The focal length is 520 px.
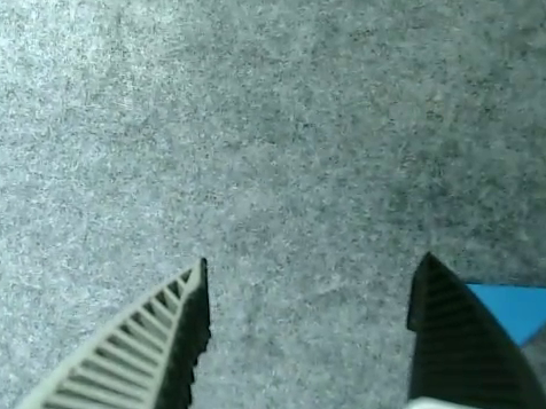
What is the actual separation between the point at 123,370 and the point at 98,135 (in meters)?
0.135

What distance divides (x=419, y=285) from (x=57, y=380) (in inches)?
2.95

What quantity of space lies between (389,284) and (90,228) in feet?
0.393

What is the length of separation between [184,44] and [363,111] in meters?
0.074

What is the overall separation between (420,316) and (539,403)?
0.028 meters

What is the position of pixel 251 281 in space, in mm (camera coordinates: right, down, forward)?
(-8, 30, 206)

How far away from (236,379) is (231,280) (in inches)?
1.61

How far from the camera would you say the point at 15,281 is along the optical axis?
0.695 feet

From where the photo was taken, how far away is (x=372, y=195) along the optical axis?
0.201 meters

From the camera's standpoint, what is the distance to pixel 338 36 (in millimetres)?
196

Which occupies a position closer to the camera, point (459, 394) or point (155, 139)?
point (459, 394)

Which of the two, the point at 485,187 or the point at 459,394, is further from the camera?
the point at 485,187

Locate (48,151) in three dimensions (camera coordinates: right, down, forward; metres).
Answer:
(-0.091, -0.021, 0.207)

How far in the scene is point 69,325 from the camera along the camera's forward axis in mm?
211

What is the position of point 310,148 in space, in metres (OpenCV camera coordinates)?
(0.014, -0.022, 0.200)

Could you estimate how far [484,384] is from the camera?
8.5 cm

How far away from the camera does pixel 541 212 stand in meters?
0.196

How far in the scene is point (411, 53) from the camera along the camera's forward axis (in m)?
0.195

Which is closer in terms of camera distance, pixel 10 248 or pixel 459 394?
pixel 459 394

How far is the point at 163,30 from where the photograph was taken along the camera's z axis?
0.654ft

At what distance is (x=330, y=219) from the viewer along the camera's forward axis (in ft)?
0.666
